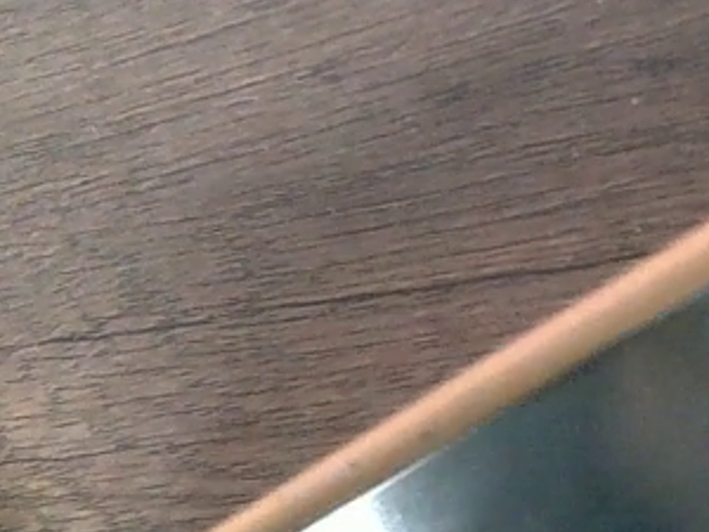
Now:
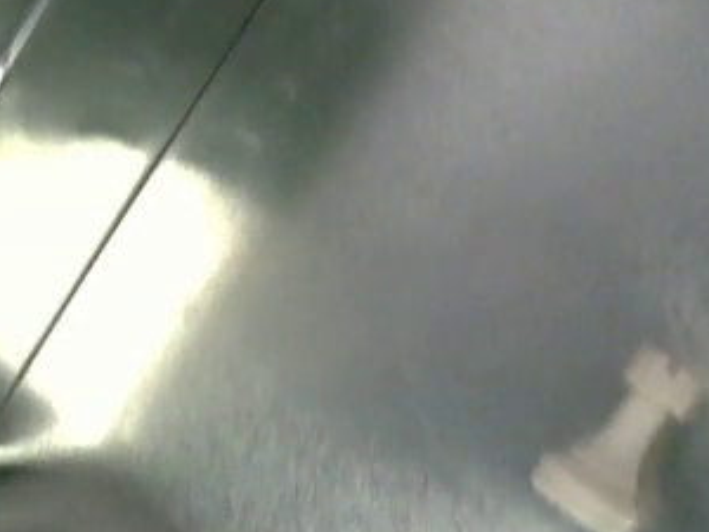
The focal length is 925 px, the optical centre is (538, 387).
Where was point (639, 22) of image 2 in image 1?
out of view
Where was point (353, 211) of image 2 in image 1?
out of view
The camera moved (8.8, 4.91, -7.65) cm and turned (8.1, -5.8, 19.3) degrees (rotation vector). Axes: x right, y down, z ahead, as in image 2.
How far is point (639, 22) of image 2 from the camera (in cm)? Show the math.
Same point in image 1: out of view, so can't triangulate
Depth ≈ 15.1 cm
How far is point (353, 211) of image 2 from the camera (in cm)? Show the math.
Same point in image 1: out of view, so can't triangulate
Depth ≈ 16.5 cm
